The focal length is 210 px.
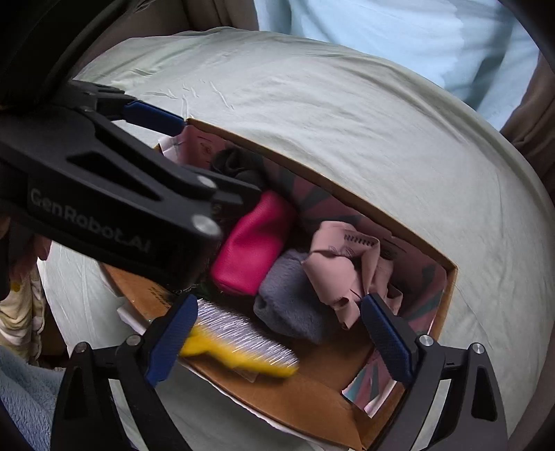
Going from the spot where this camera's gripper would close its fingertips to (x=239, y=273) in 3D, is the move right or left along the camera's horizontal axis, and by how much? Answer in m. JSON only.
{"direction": "left", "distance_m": 0.033}

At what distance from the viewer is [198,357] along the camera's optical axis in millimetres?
122

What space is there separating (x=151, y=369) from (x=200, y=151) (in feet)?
0.791

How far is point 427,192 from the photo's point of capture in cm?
26.5

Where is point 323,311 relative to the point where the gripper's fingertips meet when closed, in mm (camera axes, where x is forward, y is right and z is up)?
(27, 34, -20)

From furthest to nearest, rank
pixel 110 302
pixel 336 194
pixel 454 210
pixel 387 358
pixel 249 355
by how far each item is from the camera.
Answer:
pixel 454 210 → pixel 110 302 → pixel 336 194 → pixel 249 355 → pixel 387 358

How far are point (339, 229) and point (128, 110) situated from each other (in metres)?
0.172

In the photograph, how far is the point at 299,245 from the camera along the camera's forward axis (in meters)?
0.218

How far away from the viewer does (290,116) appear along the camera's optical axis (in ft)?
1.077

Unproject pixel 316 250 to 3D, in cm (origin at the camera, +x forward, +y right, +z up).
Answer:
(14.0, 2.6, -0.8)

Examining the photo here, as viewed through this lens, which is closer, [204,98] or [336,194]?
[336,194]

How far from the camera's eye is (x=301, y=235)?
22.5cm

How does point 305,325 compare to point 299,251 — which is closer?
point 305,325

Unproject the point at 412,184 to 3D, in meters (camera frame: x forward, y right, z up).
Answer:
(0.271, 0.205, 0.082)

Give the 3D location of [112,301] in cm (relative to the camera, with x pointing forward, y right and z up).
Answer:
(22.0, -23.0, -8.9)

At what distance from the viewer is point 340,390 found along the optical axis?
0.174 m

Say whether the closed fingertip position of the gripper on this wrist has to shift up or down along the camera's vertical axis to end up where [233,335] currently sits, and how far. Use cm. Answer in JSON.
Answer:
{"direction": "down", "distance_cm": 3.8}

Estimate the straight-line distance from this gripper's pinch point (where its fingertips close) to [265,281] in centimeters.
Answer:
4.9

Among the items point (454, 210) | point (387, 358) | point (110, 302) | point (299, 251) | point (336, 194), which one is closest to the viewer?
point (387, 358)

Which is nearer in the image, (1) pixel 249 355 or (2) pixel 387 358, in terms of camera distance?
(2) pixel 387 358

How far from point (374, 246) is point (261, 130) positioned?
26.4cm

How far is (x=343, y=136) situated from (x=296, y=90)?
0.163 m

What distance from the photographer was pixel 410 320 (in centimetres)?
15.8

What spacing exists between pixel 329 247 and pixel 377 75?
19.90 inches

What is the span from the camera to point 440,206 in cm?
25.6

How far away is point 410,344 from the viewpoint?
68mm

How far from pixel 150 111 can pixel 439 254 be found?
0.801 feet
